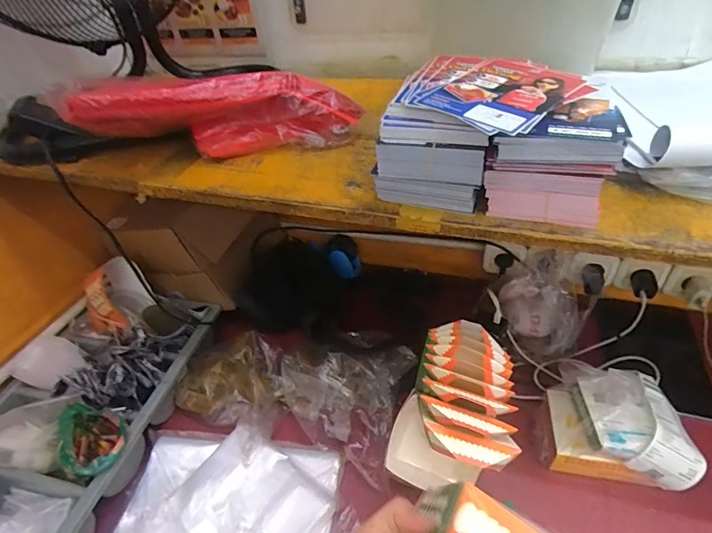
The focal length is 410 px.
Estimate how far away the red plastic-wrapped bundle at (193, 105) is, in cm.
52.9
